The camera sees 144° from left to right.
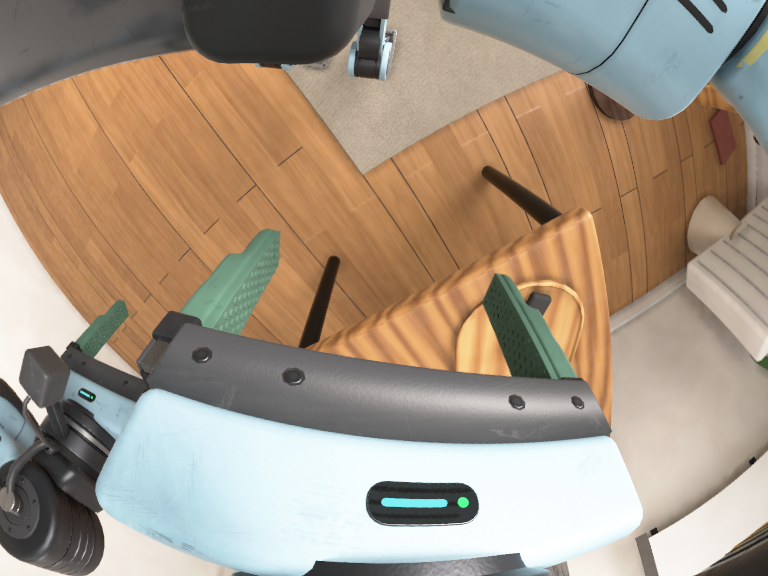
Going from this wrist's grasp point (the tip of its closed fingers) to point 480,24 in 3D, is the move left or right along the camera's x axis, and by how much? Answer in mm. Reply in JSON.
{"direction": "right", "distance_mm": 31}

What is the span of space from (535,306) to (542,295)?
25 mm

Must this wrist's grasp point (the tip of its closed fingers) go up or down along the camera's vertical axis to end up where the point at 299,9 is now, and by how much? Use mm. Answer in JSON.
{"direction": "up", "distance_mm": 50}

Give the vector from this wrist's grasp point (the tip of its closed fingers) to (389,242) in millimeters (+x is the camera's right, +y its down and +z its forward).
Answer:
(22, -186, 1154)

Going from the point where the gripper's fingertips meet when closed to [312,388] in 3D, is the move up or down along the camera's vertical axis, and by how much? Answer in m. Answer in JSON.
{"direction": "down", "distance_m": 0.030}

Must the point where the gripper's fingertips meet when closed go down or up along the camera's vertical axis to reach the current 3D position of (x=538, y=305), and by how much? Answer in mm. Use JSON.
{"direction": "down", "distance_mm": 43}

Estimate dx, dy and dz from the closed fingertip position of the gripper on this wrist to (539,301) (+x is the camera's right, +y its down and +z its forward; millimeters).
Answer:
(290, 35, 370)

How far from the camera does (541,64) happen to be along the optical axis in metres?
0.85

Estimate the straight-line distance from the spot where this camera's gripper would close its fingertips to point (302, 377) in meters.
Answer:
0.10

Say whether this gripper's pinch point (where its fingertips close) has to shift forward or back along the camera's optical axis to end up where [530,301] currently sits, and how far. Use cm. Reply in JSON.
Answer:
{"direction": "forward", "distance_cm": 37.4}

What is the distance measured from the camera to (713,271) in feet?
2.85

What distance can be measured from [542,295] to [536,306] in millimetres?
24

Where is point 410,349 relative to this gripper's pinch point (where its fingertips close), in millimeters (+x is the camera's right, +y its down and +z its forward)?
(53, 137, 470)

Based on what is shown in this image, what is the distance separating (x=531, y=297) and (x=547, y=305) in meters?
0.04

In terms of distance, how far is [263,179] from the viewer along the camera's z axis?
3.767 feet

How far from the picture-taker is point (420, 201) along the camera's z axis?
120.4 cm

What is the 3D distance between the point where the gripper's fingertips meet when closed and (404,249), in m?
1.19

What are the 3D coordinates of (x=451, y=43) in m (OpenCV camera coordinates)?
(0.245, -0.887, 0.841)

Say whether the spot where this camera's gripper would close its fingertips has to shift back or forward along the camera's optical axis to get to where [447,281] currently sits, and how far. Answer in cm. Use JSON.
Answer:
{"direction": "forward", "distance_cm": 40.4}

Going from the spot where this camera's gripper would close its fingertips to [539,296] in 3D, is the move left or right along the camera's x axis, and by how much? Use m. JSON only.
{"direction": "right", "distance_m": 0.288}
